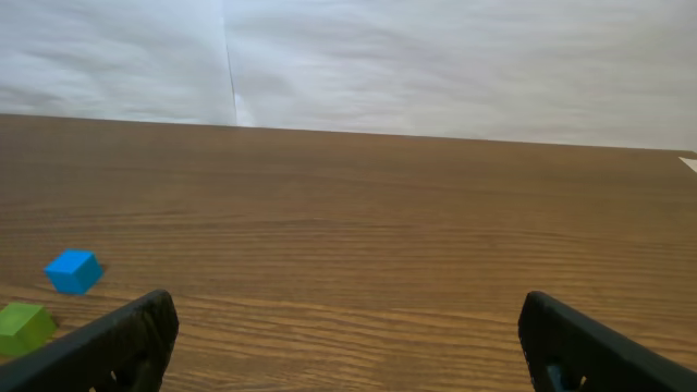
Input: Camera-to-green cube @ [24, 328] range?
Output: 0.25m
